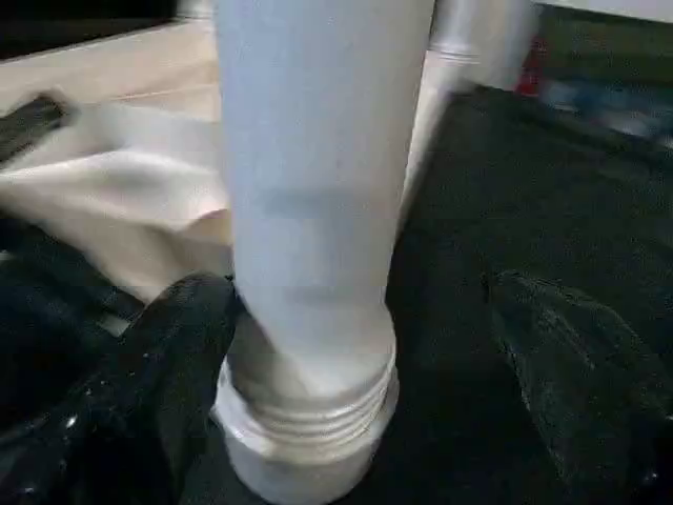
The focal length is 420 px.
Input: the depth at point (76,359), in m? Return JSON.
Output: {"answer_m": 0.177}
